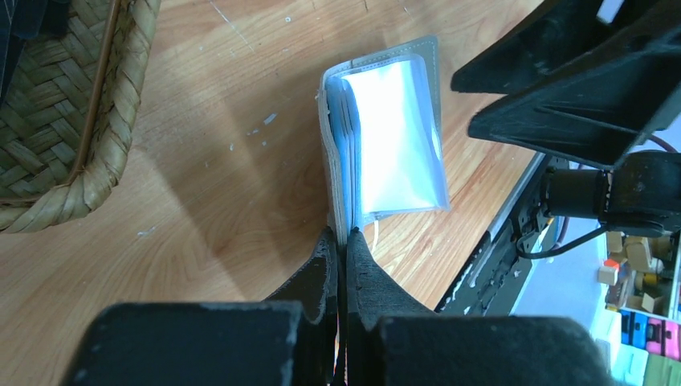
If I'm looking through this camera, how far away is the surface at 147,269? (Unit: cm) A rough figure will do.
Roughly 15cm.
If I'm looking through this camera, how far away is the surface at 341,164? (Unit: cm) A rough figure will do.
Roughly 13cm.
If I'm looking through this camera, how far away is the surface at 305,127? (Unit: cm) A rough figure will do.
Roughly 20cm.
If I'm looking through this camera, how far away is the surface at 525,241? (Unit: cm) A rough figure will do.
Roughly 42cm.
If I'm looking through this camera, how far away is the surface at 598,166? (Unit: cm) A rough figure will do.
Roughly 19cm.
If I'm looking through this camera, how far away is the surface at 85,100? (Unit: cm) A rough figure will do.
Roughly 12cm.
